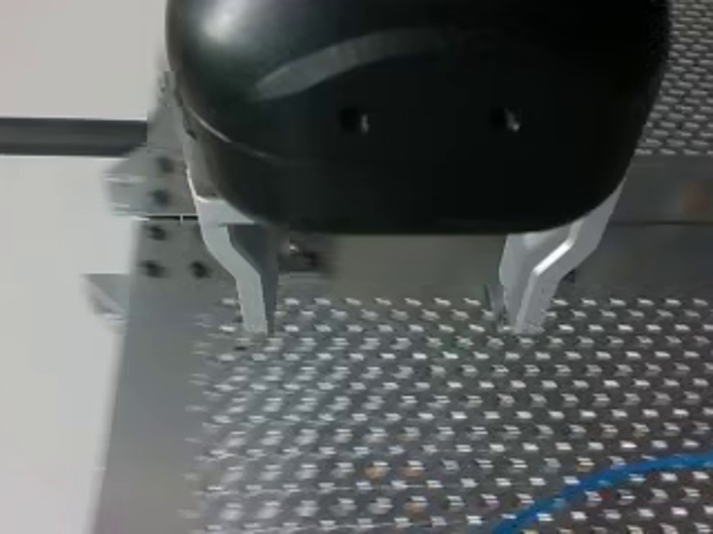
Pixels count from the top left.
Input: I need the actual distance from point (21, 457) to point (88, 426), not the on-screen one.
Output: about 1.5 in
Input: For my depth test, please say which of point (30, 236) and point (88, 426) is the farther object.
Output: point (30, 236)
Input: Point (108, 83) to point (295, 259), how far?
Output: about 9.7 in
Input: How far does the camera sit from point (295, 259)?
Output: about 17.6 in
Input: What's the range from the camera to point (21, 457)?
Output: about 14.6 in
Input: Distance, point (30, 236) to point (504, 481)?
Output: about 14.0 in
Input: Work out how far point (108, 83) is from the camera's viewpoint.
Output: about 22.0 in
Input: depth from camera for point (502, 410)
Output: about 16.1 in
